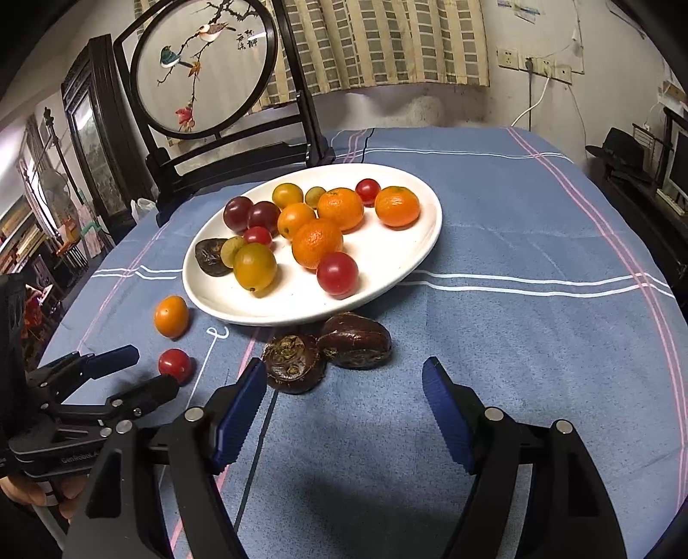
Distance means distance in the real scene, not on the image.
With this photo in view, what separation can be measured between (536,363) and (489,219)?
6.50 inches

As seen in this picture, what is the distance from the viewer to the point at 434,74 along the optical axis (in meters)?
0.590

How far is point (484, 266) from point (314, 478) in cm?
20.0

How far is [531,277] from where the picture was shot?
181 mm

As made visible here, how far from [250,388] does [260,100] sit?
39.65 inches

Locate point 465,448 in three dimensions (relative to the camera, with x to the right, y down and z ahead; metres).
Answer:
(0.037, 0.049, 0.066)

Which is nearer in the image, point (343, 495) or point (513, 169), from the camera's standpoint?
point (343, 495)

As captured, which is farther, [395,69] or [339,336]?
[395,69]

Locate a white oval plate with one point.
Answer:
(412,254)

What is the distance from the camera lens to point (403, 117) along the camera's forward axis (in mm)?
866

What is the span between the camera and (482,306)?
176 mm

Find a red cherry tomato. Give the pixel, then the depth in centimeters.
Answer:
(175, 365), 16.8 centimeters

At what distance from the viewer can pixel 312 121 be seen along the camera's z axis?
0.342 m

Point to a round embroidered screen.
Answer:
[201,69]

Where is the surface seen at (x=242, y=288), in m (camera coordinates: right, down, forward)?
(-0.094, -0.004, 0.229)

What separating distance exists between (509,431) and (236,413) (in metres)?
0.090

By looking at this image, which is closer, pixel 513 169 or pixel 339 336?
pixel 339 336

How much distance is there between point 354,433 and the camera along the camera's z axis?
13.5 cm

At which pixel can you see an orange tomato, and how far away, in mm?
(171, 316), 199 mm

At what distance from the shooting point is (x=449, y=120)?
82.7 cm

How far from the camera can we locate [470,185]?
0.295 metres
